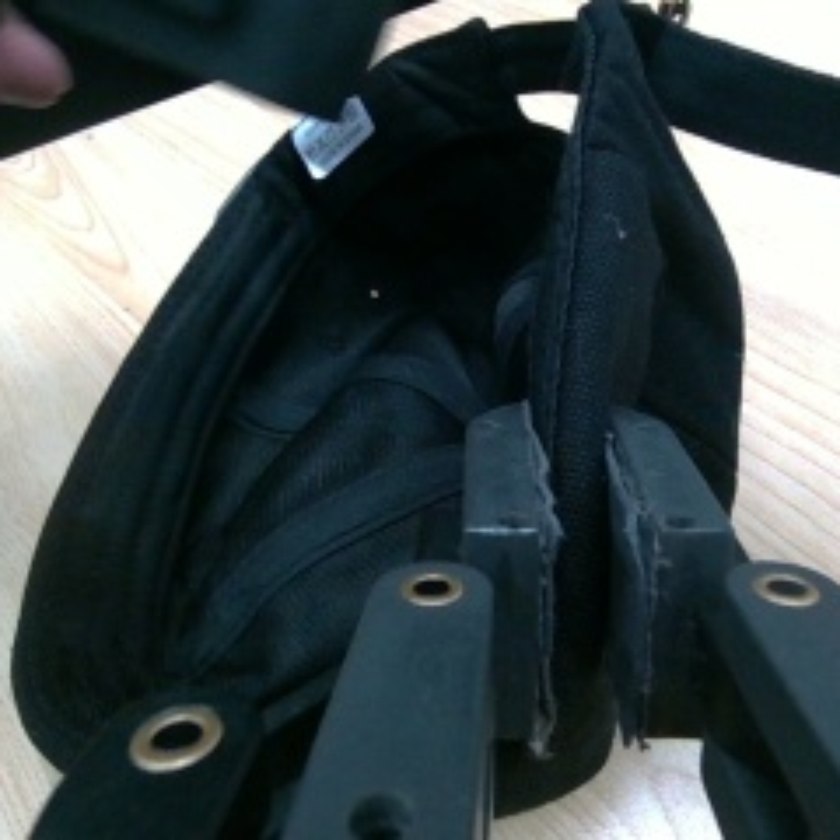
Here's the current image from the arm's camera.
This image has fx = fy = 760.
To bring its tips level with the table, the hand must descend 8 cm.
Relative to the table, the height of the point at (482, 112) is 8 cm.
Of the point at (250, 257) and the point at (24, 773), the point at (250, 257) is higher.
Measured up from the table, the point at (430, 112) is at 8 cm.
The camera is 17 cm above the table.
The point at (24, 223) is 0 cm above the table.
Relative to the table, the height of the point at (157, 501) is 4 cm.
